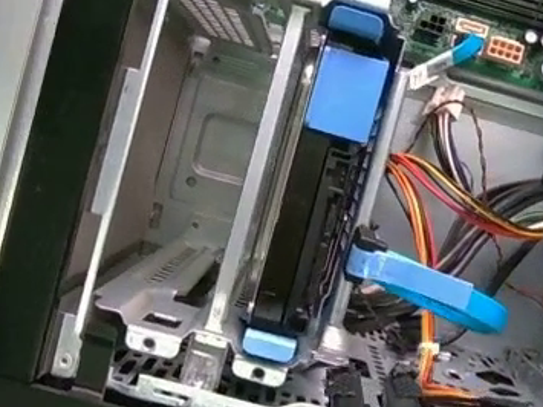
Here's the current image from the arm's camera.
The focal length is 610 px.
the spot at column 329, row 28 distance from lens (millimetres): 192
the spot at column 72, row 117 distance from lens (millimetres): 179
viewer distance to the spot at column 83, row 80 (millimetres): 178
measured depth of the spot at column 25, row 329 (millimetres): 185
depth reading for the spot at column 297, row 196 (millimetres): 199
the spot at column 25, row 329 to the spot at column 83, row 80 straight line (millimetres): 75
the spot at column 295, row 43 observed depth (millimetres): 192
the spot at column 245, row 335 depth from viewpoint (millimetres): 194
